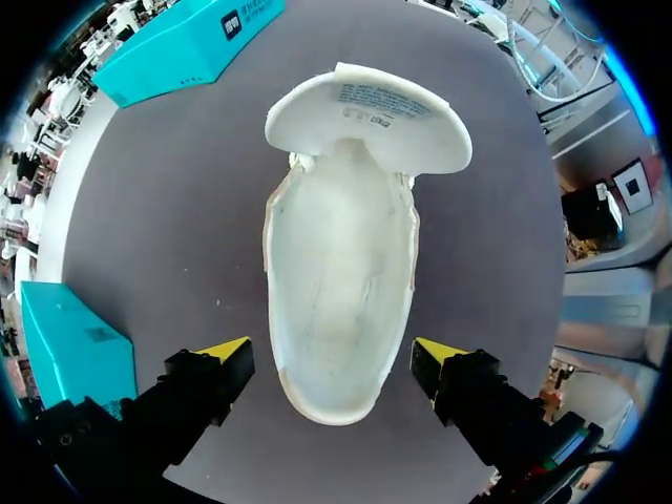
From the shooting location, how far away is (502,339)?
21.0 centimetres

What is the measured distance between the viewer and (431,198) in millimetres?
224

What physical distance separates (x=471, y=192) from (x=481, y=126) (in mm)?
136

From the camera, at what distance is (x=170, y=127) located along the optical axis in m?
0.226

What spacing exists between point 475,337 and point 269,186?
0.288m

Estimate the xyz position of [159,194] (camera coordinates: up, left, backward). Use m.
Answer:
(0.081, 0.227, -0.214)

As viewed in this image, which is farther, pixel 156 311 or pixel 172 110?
pixel 172 110

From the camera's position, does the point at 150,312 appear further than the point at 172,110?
No

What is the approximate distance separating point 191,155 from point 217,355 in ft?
0.859

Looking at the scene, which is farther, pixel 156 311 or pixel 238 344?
pixel 156 311

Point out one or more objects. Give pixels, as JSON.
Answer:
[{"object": "shoe", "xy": [342, 284]}]

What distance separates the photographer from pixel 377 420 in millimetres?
196

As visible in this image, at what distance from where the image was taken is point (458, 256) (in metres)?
0.218

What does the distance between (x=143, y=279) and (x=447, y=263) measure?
1.190 feet

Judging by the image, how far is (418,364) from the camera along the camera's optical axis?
90mm

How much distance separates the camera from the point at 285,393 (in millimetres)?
197

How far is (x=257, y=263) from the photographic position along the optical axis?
21.0cm

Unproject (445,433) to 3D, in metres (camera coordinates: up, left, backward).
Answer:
(-0.231, -0.147, -0.195)
